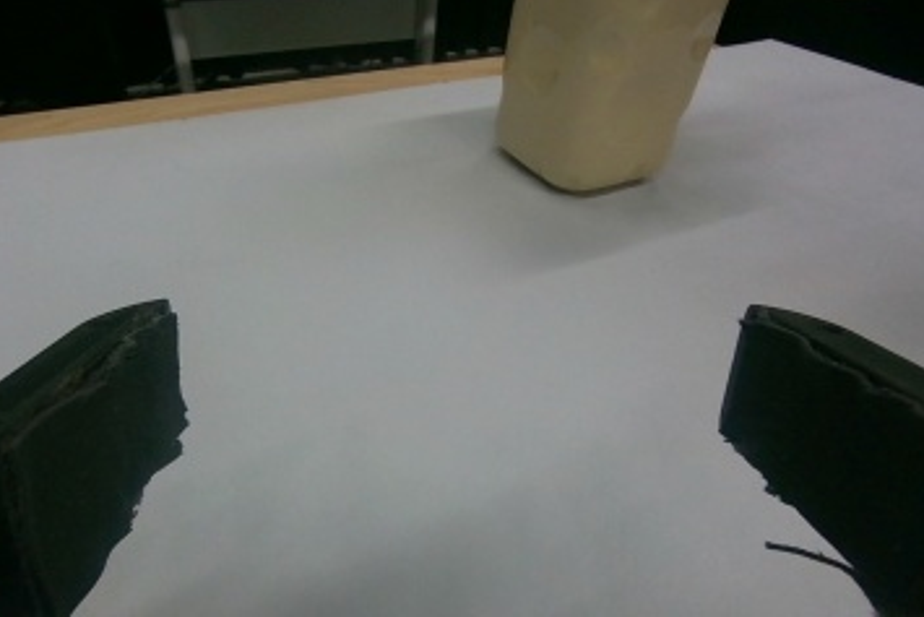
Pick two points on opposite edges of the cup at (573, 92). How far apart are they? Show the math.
Actual span ≈ 9.7 cm
Edges: (503, 92), (693, 92)
Apparent span = 693 - 503 = 190 px
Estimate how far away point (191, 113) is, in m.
0.416
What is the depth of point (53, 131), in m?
0.382
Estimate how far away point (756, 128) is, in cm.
40.0
